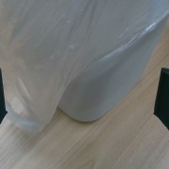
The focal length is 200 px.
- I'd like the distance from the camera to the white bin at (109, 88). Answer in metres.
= 0.177
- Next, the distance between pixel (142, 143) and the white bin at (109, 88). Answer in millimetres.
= 61
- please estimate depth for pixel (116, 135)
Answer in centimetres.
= 19.7
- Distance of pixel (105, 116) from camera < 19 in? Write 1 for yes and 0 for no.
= 1
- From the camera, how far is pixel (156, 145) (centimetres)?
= 19.3
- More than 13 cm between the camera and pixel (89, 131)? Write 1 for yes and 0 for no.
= 1
